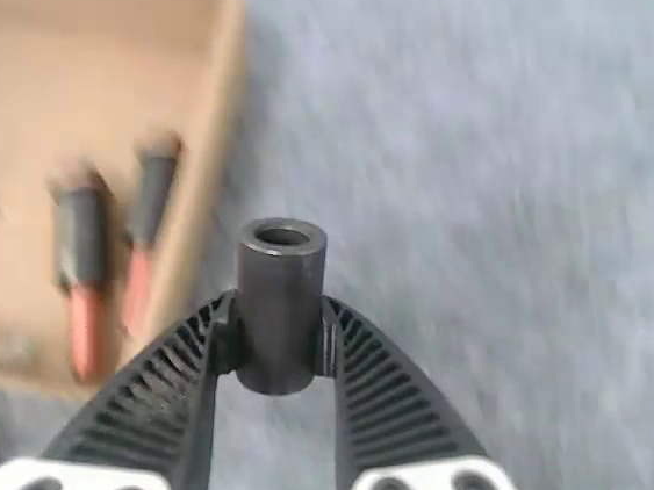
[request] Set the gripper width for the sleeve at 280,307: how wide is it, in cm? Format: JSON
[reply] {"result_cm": 1.8}
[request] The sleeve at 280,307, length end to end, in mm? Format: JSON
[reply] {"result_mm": 40}
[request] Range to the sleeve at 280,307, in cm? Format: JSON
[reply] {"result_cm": 10.9}
